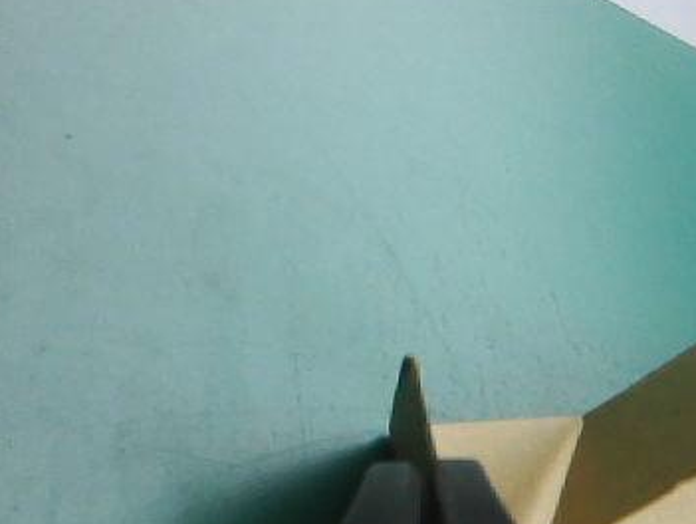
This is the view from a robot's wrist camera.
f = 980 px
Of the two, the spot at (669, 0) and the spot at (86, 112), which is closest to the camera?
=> the spot at (86, 112)
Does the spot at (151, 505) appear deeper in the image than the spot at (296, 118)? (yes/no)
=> no
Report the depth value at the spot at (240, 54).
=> 0.439 m
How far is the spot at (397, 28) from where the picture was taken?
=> 0.517 m
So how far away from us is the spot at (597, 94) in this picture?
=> 0.607 m
